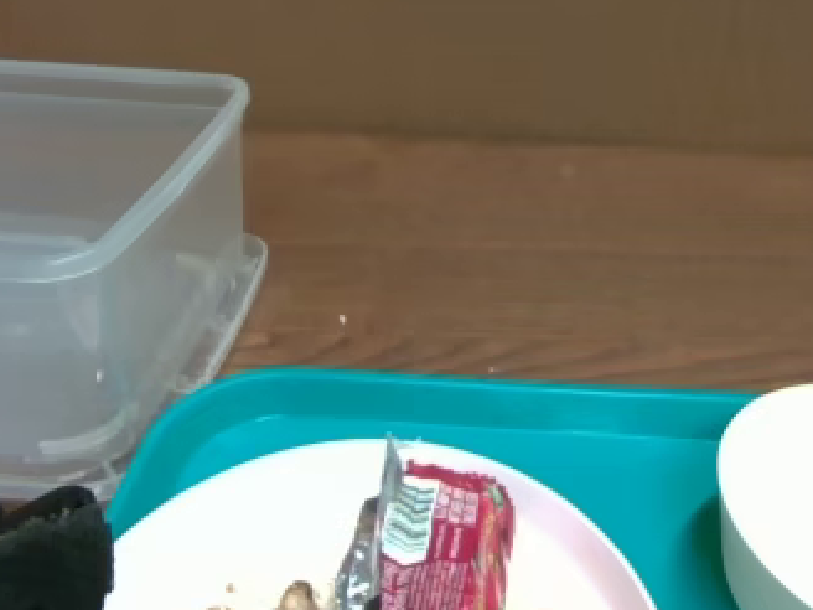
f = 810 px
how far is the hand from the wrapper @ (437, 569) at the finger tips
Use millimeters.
147 mm
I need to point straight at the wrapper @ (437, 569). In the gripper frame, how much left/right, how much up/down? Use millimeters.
left by 16 mm / down by 111 mm
